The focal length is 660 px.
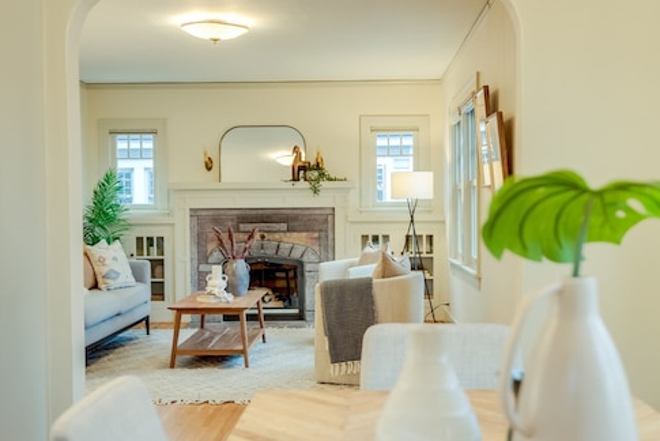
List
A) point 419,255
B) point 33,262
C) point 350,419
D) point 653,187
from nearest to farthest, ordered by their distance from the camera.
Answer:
point 653,187 < point 350,419 < point 33,262 < point 419,255

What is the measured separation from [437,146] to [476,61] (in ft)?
6.98

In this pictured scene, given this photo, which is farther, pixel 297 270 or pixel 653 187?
pixel 297 270

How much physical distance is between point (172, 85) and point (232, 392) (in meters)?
3.93

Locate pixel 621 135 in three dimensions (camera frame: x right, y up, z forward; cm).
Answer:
(111, 32, 249)

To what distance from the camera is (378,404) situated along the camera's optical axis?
1.47 metres

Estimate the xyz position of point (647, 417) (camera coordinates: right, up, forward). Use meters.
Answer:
(0.67, -0.42, 1.38)

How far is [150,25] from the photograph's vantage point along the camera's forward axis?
193 inches

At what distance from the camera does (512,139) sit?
12.4ft

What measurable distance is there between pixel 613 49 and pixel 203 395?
10.3 feet

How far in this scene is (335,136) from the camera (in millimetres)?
7043

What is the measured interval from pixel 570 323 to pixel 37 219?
2.21 meters

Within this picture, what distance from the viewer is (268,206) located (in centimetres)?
698

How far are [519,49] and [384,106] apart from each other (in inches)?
179

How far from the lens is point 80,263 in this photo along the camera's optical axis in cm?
268

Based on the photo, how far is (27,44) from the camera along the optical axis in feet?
8.06

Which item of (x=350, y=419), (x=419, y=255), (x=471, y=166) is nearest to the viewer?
(x=350, y=419)

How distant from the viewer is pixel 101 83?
709 centimetres

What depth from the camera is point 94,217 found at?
22.0ft

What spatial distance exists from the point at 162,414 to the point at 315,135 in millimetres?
3855

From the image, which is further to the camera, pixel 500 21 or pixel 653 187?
pixel 500 21

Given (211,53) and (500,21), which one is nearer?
(500,21)

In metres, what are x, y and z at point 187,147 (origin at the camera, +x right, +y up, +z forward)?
(-1.53, 0.78, 7.11)
